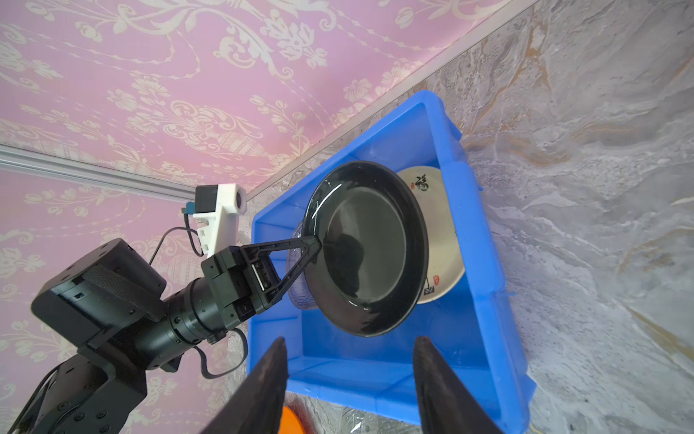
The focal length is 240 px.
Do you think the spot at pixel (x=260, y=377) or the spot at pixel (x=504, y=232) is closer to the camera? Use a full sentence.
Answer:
Between the spot at pixel (x=260, y=377) and the spot at pixel (x=504, y=232), the one that comes first in depth is the spot at pixel (x=260, y=377).
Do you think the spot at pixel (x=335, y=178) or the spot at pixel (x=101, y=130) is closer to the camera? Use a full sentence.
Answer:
Between the spot at pixel (x=335, y=178) and the spot at pixel (x=101, y=130), the one that comes first in depth is the spot at pixel (x=335, y=178).
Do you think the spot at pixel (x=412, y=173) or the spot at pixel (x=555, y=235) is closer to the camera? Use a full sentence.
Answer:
Between the spot at pixel (x=412, y=173) and the spot at pixel (x=555, y=235), the one that comes first in depth is the spot at pixel (x=555, y=235).
